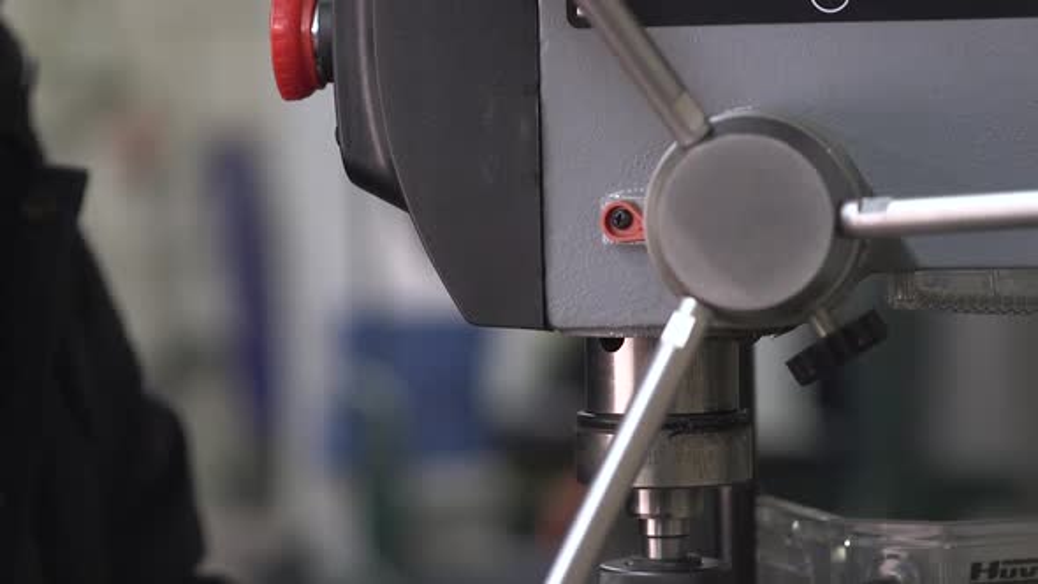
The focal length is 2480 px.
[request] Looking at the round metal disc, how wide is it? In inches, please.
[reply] 2.8 inches
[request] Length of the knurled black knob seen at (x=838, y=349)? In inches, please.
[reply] 1.4 inches
